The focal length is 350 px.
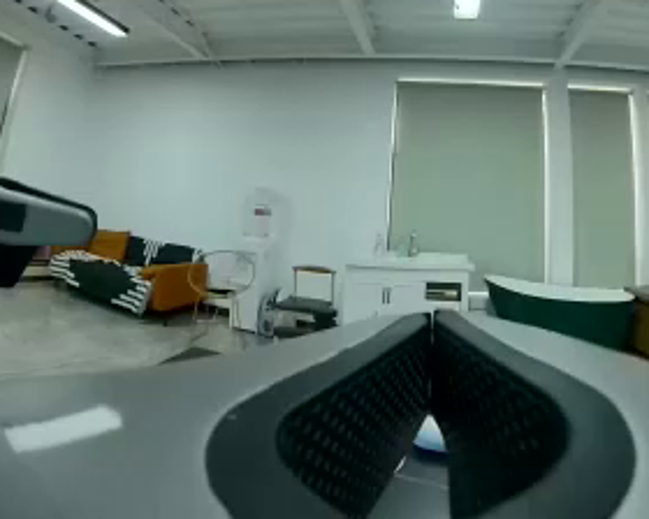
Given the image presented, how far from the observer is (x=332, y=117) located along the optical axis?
318.6 cm

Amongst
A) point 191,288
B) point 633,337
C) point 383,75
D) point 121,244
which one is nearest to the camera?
point 633,337

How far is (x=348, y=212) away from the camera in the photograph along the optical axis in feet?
10.564

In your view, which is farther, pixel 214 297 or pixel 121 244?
pixel 121 244

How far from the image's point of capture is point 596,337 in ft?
7.029

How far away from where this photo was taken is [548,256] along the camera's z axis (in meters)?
2.745

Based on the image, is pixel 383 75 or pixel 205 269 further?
pixel 205 269

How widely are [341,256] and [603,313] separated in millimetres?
2196

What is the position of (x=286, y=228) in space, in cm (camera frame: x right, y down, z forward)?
(-35.8, -28.2, 341.2)

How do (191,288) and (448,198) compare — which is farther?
(191,288)

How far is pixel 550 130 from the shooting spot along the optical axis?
2.549m

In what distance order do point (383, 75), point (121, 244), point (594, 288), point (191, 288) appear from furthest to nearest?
point (121, 244) → point (191, 288) → point (383, 75) → point (594, 288)

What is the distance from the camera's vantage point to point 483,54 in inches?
96.37

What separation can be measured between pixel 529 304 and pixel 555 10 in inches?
89.04

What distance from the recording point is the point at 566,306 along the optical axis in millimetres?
2133

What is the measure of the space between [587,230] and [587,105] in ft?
3.990

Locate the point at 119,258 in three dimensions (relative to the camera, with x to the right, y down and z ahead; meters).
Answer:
(-2.215, 0.088, 3.899)

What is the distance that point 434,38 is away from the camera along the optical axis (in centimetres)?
256.3

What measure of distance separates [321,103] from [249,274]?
1696mm

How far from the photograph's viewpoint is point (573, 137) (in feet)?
8.270

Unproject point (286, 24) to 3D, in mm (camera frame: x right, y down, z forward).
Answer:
(-457, -2028, 2750)

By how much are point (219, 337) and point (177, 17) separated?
280.7 cm

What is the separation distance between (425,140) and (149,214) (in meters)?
3.011
